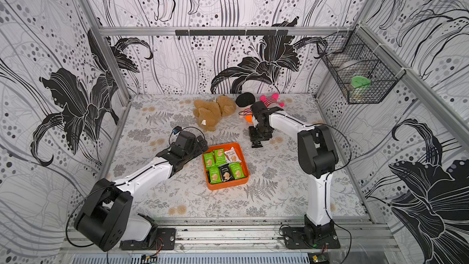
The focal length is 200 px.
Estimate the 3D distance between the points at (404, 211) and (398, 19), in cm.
69.2
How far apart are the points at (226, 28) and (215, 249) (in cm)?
93.1
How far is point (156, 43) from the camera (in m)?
1.005
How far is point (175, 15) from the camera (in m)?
0.899
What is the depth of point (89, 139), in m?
0.903
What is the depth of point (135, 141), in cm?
103.8
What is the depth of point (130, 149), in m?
1.005
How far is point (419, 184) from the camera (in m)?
0.657
